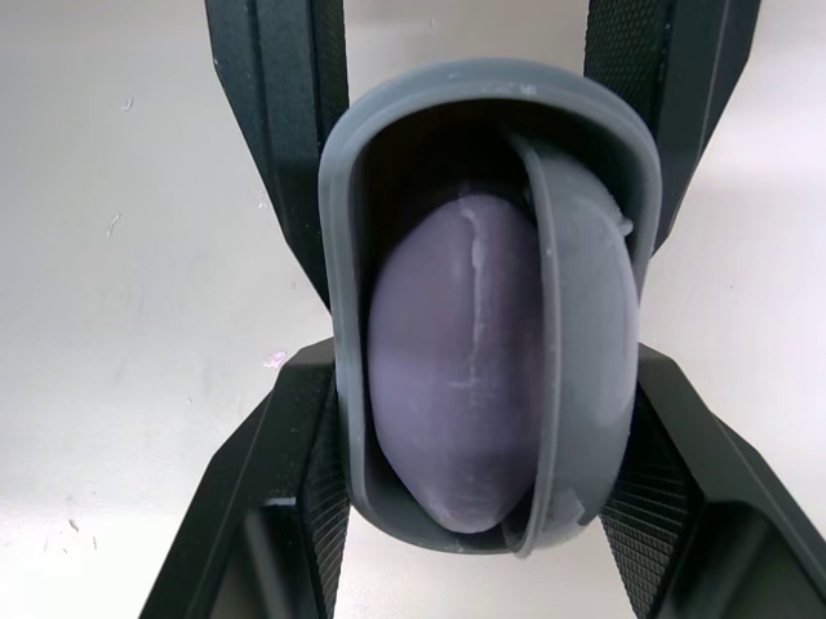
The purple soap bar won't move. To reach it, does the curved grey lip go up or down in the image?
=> Down
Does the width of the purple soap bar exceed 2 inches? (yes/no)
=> No
